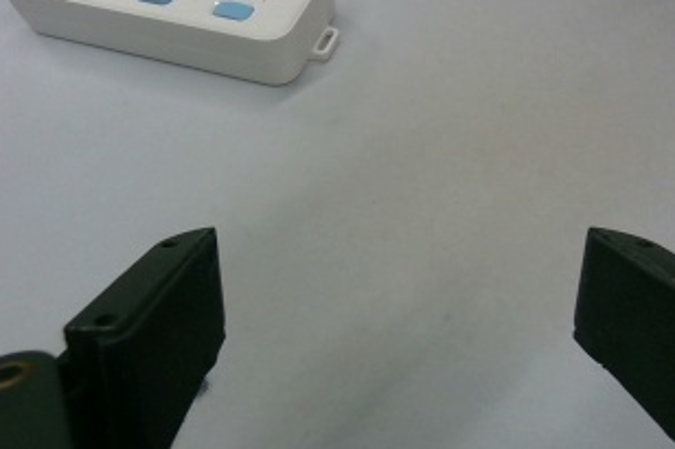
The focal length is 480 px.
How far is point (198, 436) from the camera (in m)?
0.150
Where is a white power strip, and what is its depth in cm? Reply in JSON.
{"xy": [226, 16], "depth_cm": 22.1}
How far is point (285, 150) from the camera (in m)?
0.215
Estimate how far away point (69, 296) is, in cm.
17.8
